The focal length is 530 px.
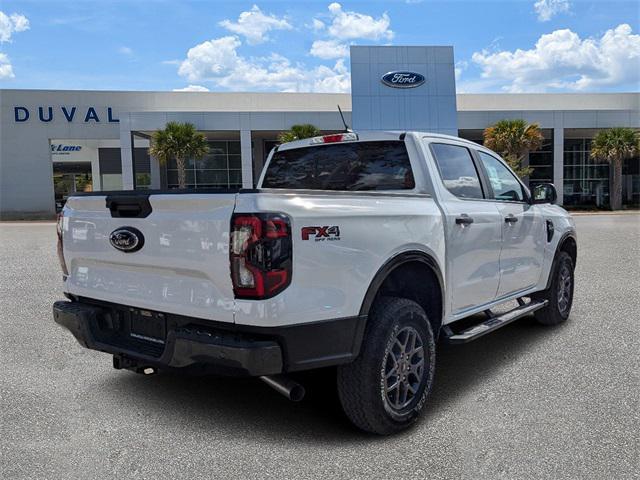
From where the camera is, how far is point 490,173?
16.3 ft

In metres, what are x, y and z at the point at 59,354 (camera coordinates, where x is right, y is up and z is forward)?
(-2.45, -1.07, 4.99)

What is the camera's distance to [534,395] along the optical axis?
13.0 ft

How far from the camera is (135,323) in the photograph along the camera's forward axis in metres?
3.39

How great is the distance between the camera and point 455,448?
3.17m

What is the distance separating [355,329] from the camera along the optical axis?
307 cm

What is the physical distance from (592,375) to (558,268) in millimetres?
1814

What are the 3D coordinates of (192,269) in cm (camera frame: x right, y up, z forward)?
(-71, -16, 295)

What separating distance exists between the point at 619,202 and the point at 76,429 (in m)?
39.9

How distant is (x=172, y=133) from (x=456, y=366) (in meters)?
28.8

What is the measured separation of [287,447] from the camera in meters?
3.19

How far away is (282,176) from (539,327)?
11.5 feet

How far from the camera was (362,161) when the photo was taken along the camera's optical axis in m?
4.30

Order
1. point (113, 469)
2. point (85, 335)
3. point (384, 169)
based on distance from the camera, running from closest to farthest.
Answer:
point (113, 469), point (85, 335), point (384, 169)

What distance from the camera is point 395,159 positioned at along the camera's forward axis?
4.18 metres

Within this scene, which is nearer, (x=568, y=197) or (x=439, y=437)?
(x=439, y=437)

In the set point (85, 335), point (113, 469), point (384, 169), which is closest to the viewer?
point (113, 469)

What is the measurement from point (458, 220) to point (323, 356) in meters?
1.69

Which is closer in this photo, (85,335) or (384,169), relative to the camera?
(85,335)

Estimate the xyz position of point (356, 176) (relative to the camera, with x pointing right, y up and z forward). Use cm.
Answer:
(30, 52, 434)

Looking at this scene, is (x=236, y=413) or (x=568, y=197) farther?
(x=568, y=197)

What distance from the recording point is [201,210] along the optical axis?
2.90 metres

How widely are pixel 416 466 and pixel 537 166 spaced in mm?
39273
